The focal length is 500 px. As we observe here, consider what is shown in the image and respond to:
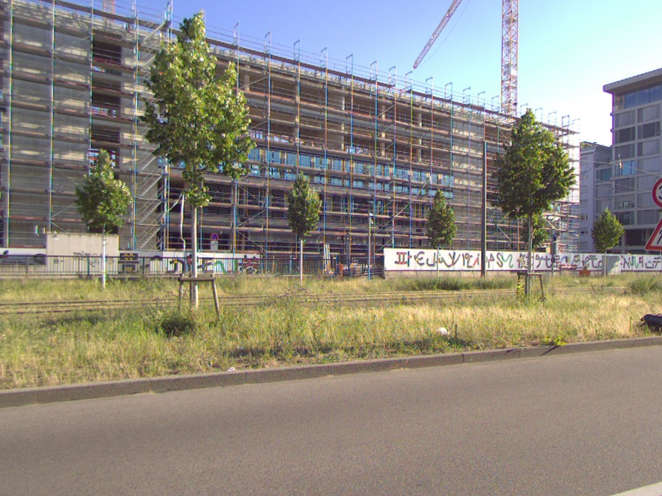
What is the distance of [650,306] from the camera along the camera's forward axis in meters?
11.8

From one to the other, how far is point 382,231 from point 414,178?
7.40m

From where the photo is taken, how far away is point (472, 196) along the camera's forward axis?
63436 millimetres

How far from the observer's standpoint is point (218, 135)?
898 cm

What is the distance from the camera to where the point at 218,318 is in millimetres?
9377

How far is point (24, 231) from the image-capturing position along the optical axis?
3859 cm

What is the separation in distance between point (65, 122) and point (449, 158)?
136 feet

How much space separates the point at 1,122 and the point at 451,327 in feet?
135

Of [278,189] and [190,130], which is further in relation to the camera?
[278,189]

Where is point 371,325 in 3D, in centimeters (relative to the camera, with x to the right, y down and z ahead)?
(78, 139, 929)

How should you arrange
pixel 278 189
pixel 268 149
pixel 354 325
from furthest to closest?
1. pixel 278 189
2. pixel 268 149
3. pixel 354 325

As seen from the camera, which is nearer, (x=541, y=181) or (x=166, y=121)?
(x=166, y=121)

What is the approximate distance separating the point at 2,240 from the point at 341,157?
1224 inches

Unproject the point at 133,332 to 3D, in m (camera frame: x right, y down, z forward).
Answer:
(-3.24, 1.34, 8.27)

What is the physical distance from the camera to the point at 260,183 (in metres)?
47.5

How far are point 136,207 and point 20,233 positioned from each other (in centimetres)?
845

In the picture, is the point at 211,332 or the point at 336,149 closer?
the point at 211,332

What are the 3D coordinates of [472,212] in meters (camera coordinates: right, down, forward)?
(18.35, -4.44, 63.45)

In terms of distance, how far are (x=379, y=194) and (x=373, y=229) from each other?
3.89 meters

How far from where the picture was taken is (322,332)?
320 inches

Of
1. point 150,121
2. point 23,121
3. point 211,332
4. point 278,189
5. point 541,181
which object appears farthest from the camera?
point 278,189

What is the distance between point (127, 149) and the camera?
42.3 metres

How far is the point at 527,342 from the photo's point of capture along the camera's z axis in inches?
288
